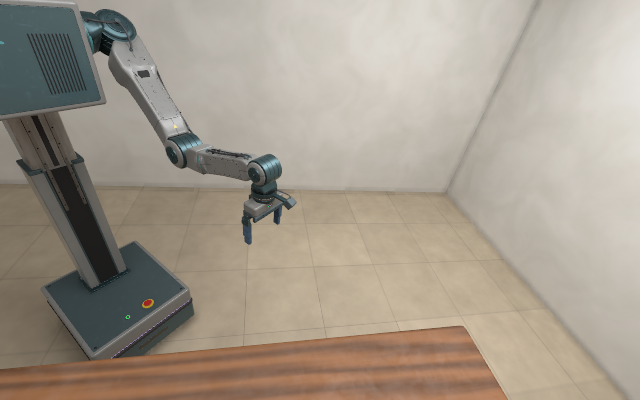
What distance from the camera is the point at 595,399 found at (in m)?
1.518

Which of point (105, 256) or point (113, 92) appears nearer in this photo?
point (105, 256)

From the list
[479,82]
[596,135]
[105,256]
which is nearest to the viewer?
[105,256]

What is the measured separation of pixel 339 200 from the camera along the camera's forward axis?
268.0 centimetres

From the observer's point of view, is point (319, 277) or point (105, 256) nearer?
point (105, 256)

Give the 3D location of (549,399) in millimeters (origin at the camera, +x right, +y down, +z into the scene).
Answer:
(1205, 1047, 1485)

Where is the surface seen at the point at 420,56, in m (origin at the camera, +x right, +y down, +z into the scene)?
(0.772, -1.103, 2.174)

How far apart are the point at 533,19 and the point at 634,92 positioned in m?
0.958

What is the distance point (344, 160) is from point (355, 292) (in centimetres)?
123.6

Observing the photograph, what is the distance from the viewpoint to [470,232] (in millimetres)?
2559

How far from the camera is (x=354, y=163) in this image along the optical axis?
265.9cm

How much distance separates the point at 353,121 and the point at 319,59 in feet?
1.871

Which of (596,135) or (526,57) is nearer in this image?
(596,135)

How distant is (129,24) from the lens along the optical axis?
86.9 centimetres

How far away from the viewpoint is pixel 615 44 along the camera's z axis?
5.304 feet

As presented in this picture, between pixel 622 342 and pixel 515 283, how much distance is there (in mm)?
616

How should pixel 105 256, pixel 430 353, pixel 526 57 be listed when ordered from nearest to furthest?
pixel 430 353 < pixel 105 256 < pixel 526 57

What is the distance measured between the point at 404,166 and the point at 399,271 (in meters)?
1.138

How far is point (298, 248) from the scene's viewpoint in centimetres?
210.8

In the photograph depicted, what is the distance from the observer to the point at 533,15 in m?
2.104

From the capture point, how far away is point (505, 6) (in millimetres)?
2061

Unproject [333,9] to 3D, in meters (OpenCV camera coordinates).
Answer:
(0.091, -1.278, 1.897)

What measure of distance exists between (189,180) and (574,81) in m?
2.925
